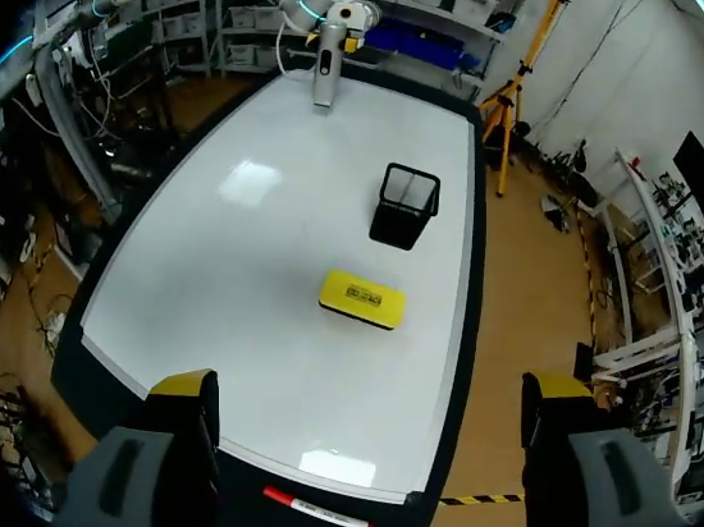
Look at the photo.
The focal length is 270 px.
Input: Checking: how far is the eraser from my camera right now? [centimetres] Answer in JSON.
Output: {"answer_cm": 34.4}
Input: closer to camera: point 210,424 or point 314,317? Answer in JSON.
Output: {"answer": "point 210,424"}
Input: Given 40cm, is point 410,418 nearer the camera than that? Answer in JSON.
Output: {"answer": true}
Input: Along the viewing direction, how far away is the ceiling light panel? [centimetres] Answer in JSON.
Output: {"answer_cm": null}
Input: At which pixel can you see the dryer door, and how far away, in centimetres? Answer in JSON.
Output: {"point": null, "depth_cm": null}
